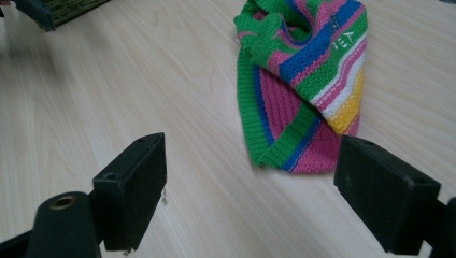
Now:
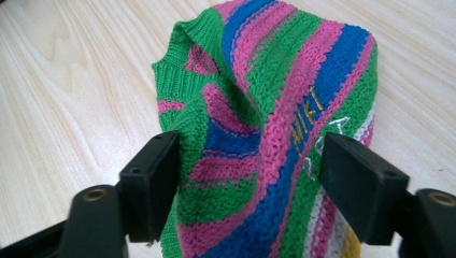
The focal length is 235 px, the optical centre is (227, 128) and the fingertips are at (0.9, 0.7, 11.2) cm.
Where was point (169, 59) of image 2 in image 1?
[242, 16]
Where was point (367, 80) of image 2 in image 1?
[361, 19]
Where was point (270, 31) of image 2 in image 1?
out of view
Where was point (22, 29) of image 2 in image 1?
[132, 10]
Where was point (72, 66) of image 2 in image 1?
[170, 28]
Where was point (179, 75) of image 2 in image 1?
[250, 21]
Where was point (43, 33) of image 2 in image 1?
[148, 12]
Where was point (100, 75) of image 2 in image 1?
[190, 32]
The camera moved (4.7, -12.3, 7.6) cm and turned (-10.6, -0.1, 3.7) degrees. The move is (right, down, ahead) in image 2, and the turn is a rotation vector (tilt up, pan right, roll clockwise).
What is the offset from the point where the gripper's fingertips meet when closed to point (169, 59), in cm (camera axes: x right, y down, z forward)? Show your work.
In image 1: (242, 16)
Lens distortion: small
Without the rotation = (242, 16) rotated by (10.6, 0.1, -3.7) degrees = (235, -44)
Parallax in y = -44 - 59 = -103 px
Pixels from centre = -44 - 128 = -172 px
Depth = (focal length * move down - pixels from centre * move ahead) / parallax = (235 * (-12.3) - (-172) * 7.6) / (-103) = (-2890.5 - (-1307.2)) / (-103) = -1583.3 / (-103) = 15.4 cm
Right of the camera = (x - centre x) * depth / focal length = (169 - 227) * 15.4 / 235 = -3.8 cm
Down from the camera = (y - centre y) * depth / focal length = (59 - 128) * 15.4 / 235 = -4.5 cm
Offset = (right, down, depth) - fingertips = (-3.8, -4.5, 15.4) - (0.9, 0.7, 11.2) = (-4.7, -5.2, 4.2) cm
Would the fingertips close on that exact spot? no
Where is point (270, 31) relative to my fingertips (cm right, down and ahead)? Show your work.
In image 1: out of view, so can't triangulate
Depth by eye ~ 10.4 cm
Right of the camera = (x - centre x) * depth / focal length = (270 - 227) * 10.4 / 235 = 1.9 cm
Down from the camera = (y - centre y) * depth / focal length = (31 - 128) * 10.4 / 235 = -4.3 cm
Offset = (right, down, depth) - fingertips = (1.9, -4.3, 10.4) - (0.9, 0.7, 11.2) = (1.0, -5.0, -0.8) cm
Would the fingertips close on that exact spot? no
